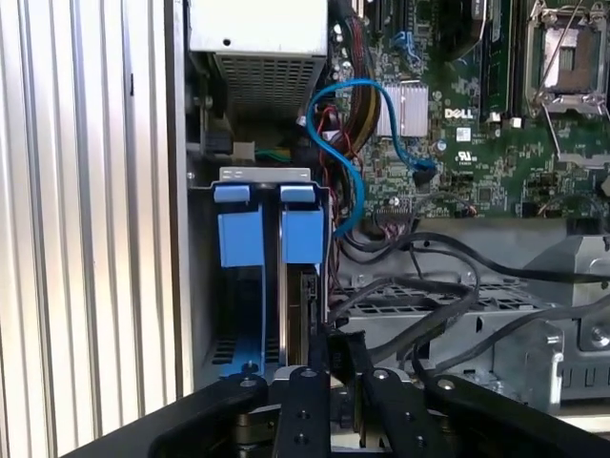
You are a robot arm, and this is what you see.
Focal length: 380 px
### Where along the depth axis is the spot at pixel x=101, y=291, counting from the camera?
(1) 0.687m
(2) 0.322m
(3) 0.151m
2

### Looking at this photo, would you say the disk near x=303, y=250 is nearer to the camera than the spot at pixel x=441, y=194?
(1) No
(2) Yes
2

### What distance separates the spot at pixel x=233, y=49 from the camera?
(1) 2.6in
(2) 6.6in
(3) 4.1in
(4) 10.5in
2

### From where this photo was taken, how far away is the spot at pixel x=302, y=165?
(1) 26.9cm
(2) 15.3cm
1

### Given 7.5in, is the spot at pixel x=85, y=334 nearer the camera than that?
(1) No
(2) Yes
1

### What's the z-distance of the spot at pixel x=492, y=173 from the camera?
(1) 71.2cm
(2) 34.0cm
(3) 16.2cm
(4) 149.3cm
2

